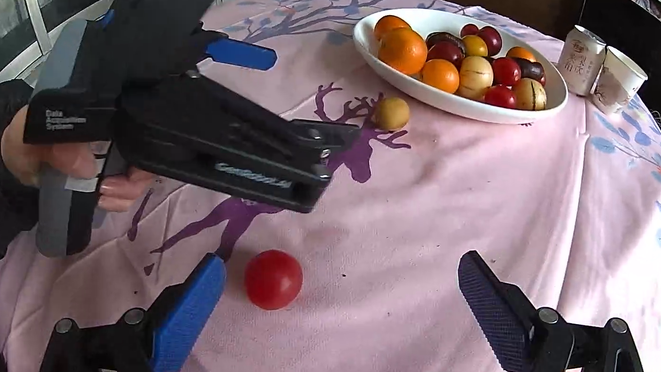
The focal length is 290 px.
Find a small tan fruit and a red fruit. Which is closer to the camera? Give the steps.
Small tan fruit: at (391, 113), depth ≈ 21.9 cm
Red fruit: at (273, 279), depth ≈ 13.0 cm
Depths: 13.0 < 21.9
Closer: red fruit
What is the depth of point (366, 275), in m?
0.15
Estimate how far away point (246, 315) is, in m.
0.14
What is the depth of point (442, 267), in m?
0.16
